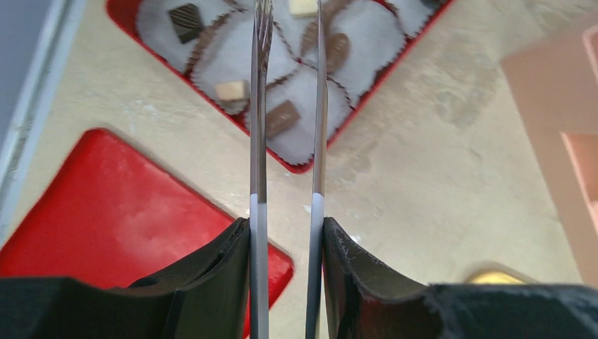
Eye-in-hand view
**If this photo were rotated 90 degrees clockwise, would the tray at column 119, row 14 end up nearer the bottom or top?**
top

**Tapping the tray at column 119, row 14 on its left edge sends it which way, away from the centre or toward the centre of the image?**
toward the centre

